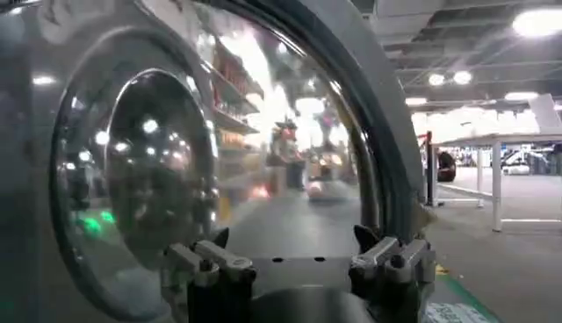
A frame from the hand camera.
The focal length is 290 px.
distance from camera to the spot at (x=103, y=298) (mm) = 387
range the spot at (x=28, y=272) to the spot at (x=26, y=134) (mm) = 151
the spot at (x=18, y=65) range from camera (mm) = 323
real distance the spot at (x=84, y=276) to the spot at (x=529, y=233) (mm) = 2817
